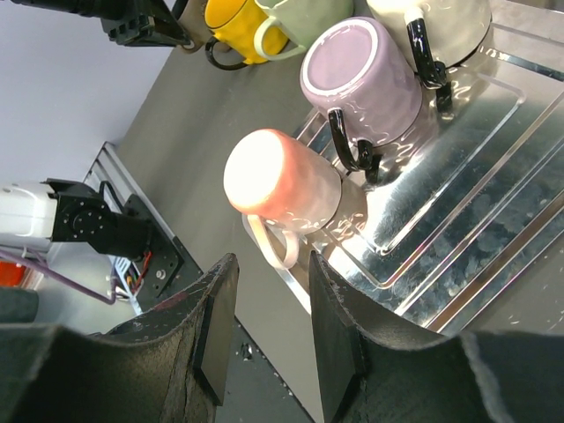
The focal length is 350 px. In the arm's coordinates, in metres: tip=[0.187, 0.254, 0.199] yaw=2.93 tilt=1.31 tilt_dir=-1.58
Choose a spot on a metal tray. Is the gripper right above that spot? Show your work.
Metal tray: pixel (461, 211)
Going straight down, the gripper lands at: (405, 303)
Offset right in the image ≈ 0.057 m
Offset up in the image ≈ 0.069 m
Image right, in the arm's axes = (cos(yaw), sin(yaw)) = (cos(2.93), sin(2.93)) = (-0.978, 0.210)
Image up, in the arm's axes = (-sin(yaw), cos(yaw)) = (-0.210, -0.978)
Move = offset right × image right + offset up × image up = 0.057 × (-0.978, 0.210) + 0.069 × (-0.210, -0.978) = (-0.070, -0.056) m
Target = tip + move = (0.187, 0.254) + (-0.070, -0.056) = (0.117, 0.198) m
Distance to move = √((-0.070)² + (-0.056)²) = 0.090 m
Lined up (within 0.02 m)? 0.090 ≥ 0.02, so no
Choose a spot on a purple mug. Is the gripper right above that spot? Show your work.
Purple mug: pixel (357, 78)
Going straight down, the gripper lands at: (405, 303)
Offset right in the image ≈ 0.012 m (measured in the arm's xy plane; from this camera angle, the point appears left of the landing spot)
Offset up in the image ≈ 0.161 m
Image right, in the arm's axes = (cos(yaw), sin(yaw)) = (cos(2.93), sin(2.93)) = (-0.978, 0.210)
Image up, in the arm's axes = (-sin(yaw), cos(yaw)) = (-0.210, -0.978)
Move = offset right × image right + offset up × image up = 0.012 × (-0.978, 0.210) + 0.161 × (-0.210, -0.978) = (-0.046, -0.155) m
Target = tip + move = (0.187, 0.254) + (-0.046, -0.155) = (0.141, 0.099) m
Distance to move = √((-0.046)² + (-0.155)²) = 0.162 m
Lined up (within 0.02 m)? 0.162 ≥ 0.02, so no
